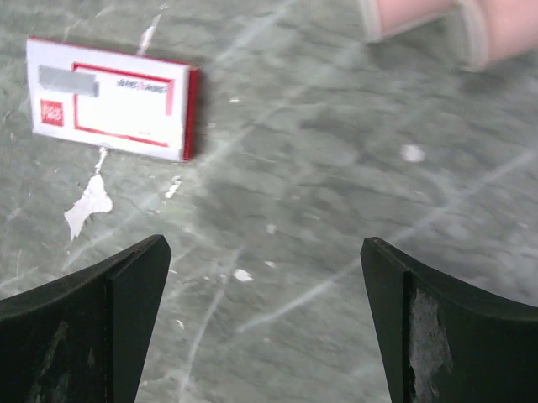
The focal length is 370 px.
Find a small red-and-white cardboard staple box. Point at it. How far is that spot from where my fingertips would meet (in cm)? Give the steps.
Where the fingertips would meet: pixel (264, 245), depth ≈ 14.9 cm
Small red-and-white cardboard staple box: pixel (112, 96), depth ≈ 14.6 cm
Forward = object depth - fingertip depth = 14.6 - 14.9 = -0.3 cm
Right of the fingertips ≈ -6.1 cm
Down from the fingertips ≈ -6.0 cm
Straight-line distance = √(forward² + right² + down²) = √((-0.3)² + (-6.1)² + (-6.0)²) = 8.6 cm
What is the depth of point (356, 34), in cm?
13.7
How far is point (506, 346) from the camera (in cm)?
5.5
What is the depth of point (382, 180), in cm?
15.3
